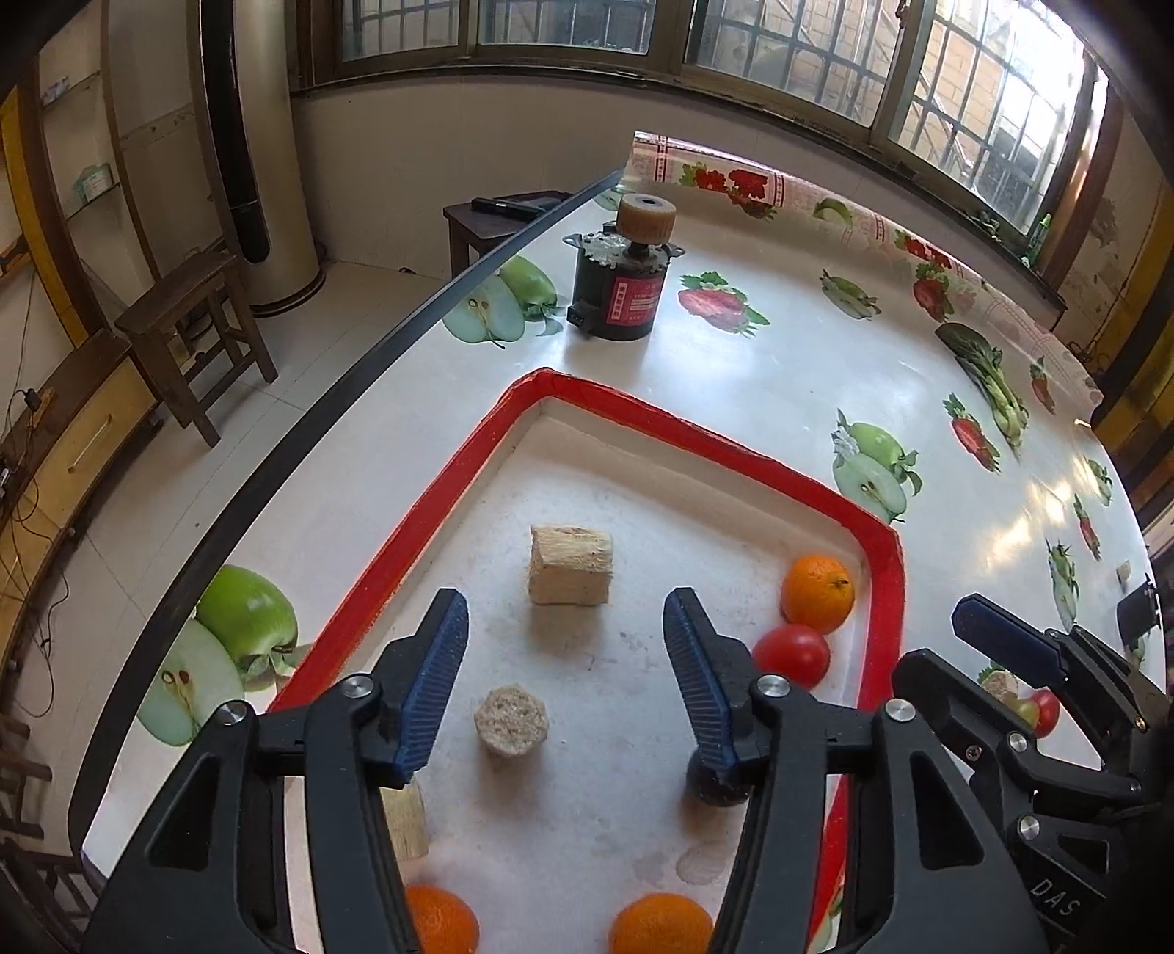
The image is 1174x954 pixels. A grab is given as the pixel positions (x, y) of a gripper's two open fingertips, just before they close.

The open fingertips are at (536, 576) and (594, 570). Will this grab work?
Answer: No

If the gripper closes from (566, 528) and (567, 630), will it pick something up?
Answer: Yes

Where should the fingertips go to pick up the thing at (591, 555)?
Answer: [[556, 636], [575, 523]]

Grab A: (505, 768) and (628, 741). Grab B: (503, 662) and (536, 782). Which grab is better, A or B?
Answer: B

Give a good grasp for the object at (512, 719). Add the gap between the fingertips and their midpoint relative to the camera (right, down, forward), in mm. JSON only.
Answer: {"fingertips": [[449, 733], [572, 710]], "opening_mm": 45, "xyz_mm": [-18, 85, 142]}

